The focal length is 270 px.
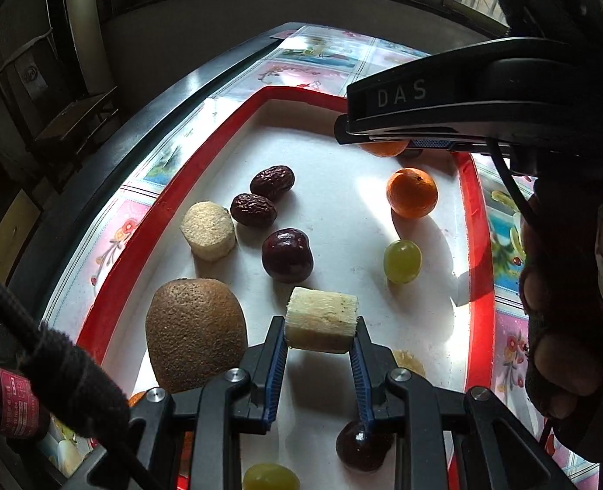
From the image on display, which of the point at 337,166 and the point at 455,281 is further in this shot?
the point at 337,166

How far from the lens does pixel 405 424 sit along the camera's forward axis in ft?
0.181

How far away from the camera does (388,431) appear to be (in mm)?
61

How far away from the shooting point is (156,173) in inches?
7.92

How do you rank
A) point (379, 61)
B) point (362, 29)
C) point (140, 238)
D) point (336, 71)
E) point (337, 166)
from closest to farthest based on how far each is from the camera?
point (140, 238)
point (337, 166)
point (336, 71)
point (379, 61)
point (362, 29)

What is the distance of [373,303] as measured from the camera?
0.147 m

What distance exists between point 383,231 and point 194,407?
0.152m

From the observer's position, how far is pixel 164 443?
51mm

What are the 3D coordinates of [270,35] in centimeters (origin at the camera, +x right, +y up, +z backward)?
(-6.9, 41.9, -41.6)

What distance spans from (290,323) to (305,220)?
0.085 meters

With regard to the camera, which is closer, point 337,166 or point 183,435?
point 183,435

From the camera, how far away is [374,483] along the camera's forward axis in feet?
0.305

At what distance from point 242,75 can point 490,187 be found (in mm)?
330

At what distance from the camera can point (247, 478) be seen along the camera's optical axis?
8.2 centimetres

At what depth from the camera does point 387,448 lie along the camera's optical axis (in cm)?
8.9

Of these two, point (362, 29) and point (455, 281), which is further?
point (362, 29)

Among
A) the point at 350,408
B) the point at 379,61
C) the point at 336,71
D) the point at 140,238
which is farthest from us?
the point at 379,61

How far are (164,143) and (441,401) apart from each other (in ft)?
0.913

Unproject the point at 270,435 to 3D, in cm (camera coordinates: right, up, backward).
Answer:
(-1.7, -9.2, -10.7)

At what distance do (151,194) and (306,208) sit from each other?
12.5 centimetres

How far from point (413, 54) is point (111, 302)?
571 millimetres

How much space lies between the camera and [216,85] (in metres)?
0.288

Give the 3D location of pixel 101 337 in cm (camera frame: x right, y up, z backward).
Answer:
(-11.2, -4.9, -11.3)
